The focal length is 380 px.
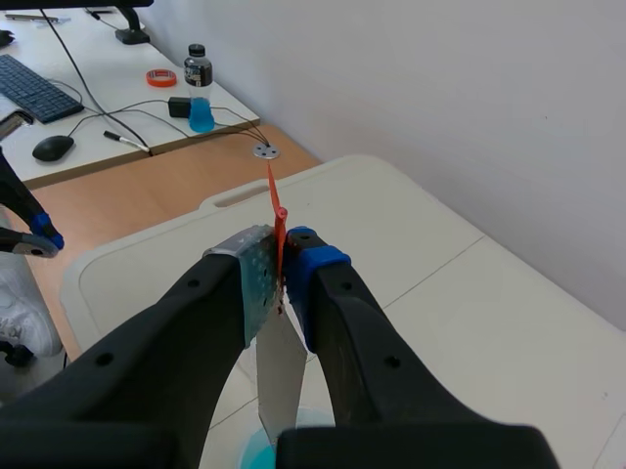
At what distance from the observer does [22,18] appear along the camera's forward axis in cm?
143.7

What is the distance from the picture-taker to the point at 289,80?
3.398 ft

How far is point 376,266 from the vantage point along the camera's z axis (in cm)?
52.7

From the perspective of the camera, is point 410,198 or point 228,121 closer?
point 410,198

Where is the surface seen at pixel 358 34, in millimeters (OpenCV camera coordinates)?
(85, -419, 803)

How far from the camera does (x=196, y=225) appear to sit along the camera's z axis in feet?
1.736

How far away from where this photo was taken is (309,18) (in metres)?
0.888

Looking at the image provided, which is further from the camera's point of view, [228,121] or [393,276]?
[228,121]

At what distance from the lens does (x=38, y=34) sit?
1.362 metres

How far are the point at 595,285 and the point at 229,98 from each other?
109.4 centimetres

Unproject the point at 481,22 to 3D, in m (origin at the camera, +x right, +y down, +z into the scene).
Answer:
(0.264, -0.340, 0.611)

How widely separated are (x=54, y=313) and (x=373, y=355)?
75.1cm

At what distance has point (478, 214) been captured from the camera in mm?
760

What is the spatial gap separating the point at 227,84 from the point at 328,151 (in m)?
0.509

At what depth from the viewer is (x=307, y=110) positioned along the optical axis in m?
1.030

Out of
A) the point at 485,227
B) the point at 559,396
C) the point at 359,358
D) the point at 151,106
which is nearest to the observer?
the point at 359,358

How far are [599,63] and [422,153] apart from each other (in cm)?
33.8

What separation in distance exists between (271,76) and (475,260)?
0.804m

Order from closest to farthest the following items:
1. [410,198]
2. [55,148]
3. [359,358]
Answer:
[359,358], [410,198], [55,148]

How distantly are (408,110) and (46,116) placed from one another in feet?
3.055

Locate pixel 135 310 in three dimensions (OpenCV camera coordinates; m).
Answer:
(-0.205, 0.087, 0.426)

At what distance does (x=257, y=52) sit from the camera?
3.572ft

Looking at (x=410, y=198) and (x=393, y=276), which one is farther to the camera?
(x=410, y=198)
